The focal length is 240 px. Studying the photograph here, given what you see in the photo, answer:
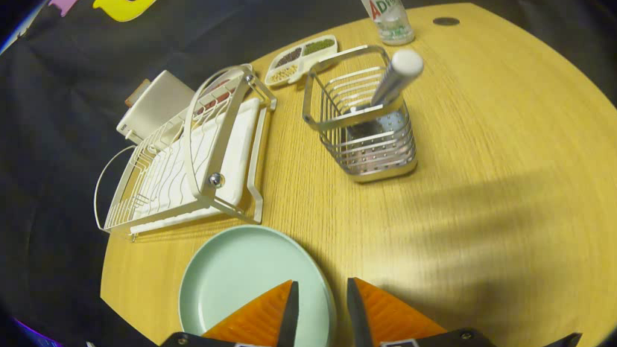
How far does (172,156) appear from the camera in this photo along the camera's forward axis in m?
0.48

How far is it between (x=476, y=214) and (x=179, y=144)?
1.778 ft

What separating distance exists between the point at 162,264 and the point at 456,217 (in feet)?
1.36

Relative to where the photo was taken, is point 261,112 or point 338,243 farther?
point 261,112

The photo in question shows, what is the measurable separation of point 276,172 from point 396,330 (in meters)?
0.26

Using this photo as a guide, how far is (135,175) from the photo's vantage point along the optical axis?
634 mm

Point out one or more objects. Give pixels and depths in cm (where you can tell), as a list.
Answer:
- dish rack (188, 156): 21.3 cm
- plate (234, 275): 23.5 cm
- basket (361, 126)
- spoon (394, 82): 10.3 cm
- table (510, 208): 14.1 cm

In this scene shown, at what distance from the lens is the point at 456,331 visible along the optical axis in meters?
0.06

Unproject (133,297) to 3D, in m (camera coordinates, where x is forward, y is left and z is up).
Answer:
(0.325, 0.353, -0.269)

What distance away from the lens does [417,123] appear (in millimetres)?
241

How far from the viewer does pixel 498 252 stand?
0.13 meters

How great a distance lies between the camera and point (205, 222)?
1.060 feet

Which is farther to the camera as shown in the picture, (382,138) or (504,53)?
(504,53)

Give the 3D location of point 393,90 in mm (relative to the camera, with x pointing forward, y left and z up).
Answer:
(116, -44, 51)

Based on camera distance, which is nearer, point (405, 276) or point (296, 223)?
point (405, 276)

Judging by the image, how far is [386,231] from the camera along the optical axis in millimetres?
189

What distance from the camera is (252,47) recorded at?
2.151ft

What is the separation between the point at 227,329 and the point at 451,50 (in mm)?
445
